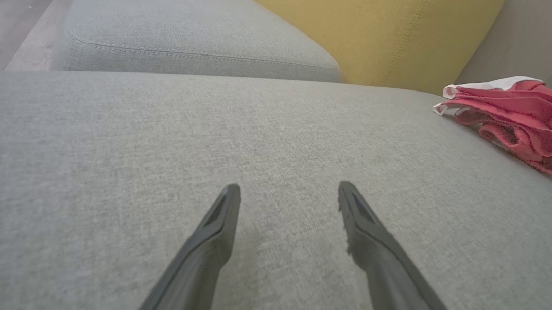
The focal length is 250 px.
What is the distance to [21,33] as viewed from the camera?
1.119m

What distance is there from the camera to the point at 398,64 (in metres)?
0.578

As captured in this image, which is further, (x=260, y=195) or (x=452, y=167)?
(x=452, y=167)

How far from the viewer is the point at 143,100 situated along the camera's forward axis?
0.609ft

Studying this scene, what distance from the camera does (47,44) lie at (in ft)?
3.564

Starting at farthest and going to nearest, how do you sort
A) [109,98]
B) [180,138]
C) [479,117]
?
[479,117] > [109,98] > [180,138]

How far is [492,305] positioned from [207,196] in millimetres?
150

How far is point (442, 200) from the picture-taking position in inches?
6.62

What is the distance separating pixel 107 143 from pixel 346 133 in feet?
0.548

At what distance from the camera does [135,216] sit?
0.346 feet

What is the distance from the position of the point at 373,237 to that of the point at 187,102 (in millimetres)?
171

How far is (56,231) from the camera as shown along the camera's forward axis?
93mm

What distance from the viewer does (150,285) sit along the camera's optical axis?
8.5 centimetres

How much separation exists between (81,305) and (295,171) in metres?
0.113

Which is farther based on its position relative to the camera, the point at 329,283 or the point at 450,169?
the point at 450,169

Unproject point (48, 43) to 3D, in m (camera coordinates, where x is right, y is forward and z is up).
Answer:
(-0.974, 1.096, 0.478)

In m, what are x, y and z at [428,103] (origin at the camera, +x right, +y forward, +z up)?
(0.251, 0.404, 0.086)

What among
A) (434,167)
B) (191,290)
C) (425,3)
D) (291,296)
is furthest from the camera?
(425,3)

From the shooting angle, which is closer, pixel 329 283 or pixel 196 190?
pixel 329 283

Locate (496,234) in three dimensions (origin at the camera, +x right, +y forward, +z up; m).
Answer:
(0.146, 0.154, -0.053)

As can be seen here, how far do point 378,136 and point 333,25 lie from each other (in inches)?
23.08

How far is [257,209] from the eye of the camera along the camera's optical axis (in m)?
0.123

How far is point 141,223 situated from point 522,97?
406 mm
